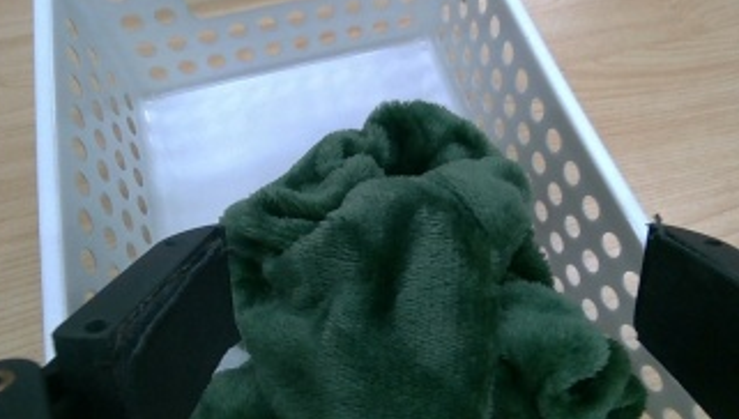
For this image, determine the depth of the cloth seen at [401, 300]. (Unit: mm) A rough figure will do.
Answer:
125 mm
The point at [295, 300] and the basket floor seen at [275, 118]: which one is nearer to the camera?
Answer:
the point at [295, 300]
How far off is the point at [671, 178] from whoever took this picture, in mm? A rough figure will do.
Answer:
241 mm
Between the point at [473, 201] and the point at [28, 282], which is at greater depth?
Answer:
the point at [28, 282]
